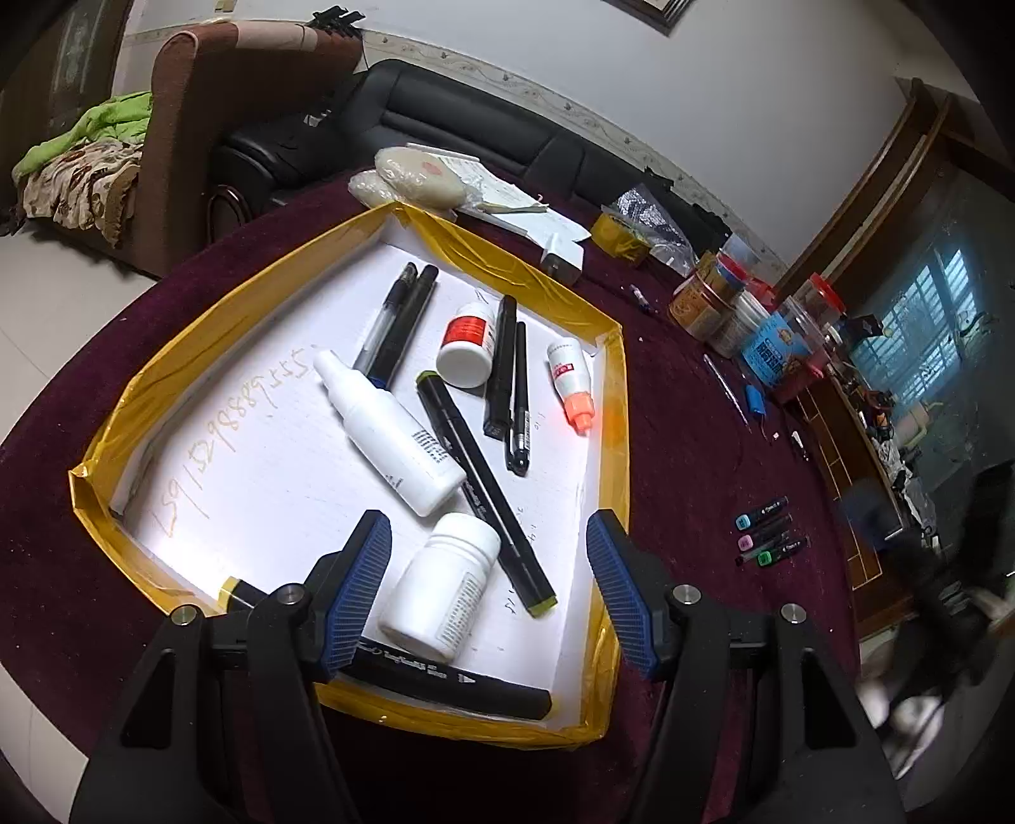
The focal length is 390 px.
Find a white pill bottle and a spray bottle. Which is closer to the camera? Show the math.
White pill bottle: pixel (445, 587), depth ≈ 13.9 cm
Spray bottle: pixel (394, 435), depth ≈ 17.3 cm
Depths: 13.9 < 17.3
Closer to the camera: white pill bottle
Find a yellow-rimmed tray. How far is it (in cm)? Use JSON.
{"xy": [613, 406], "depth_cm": 26.6}
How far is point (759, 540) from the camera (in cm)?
29.4
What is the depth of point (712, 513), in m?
0.31
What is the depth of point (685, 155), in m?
1.31
